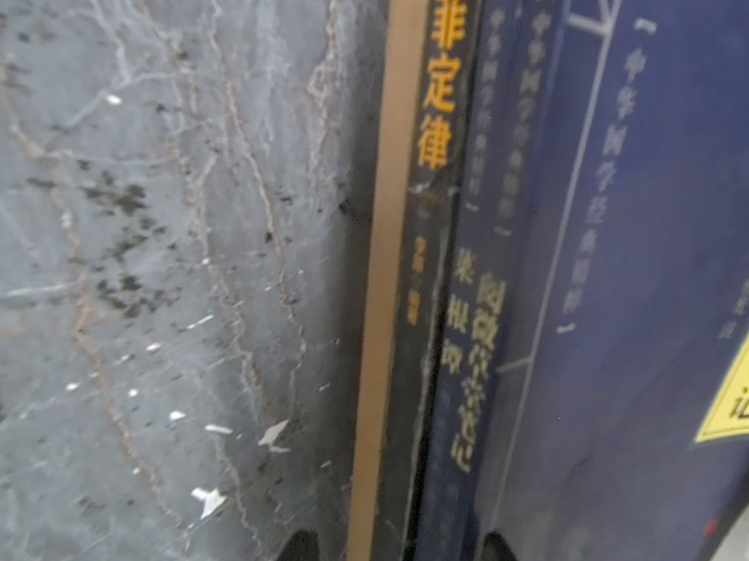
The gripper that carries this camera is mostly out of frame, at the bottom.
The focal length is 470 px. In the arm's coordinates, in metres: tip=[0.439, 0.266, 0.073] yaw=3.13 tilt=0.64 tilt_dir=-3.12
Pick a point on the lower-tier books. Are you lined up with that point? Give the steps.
Lower-tier books: at (662, 274)
Where the gripper would land if lowered vertically: (272, 397)
Gap right in the picture: about 0.059 m
Gap up in the picture: about 0.047 m
Picture right, in the arm's axes = (cos(yaw), sin(yaw)) = (cos(3.13), sin(3.13)) = (-1.000, 0.012)
Picture up, in the arm's axes = (-sin(yaw), cos(yaw)) = (-0.012, -1.000)
Move = gap right * picture right + gap up * picture up = 0.059 * (-1.000, 0.012) + 0.047 * (-0.012, -1.000) = (-0.060, -0.046) m
Target = tip + move = (0.439, 0.266) + (-0.060, -0.046) = (0.379, 0.220) m
Length of the move = sqrt((-0.060)^2 + (-0.046)^2) = 0.076 m
Lined up (within 0.02 m)? 0.076 >= 0.02, so no
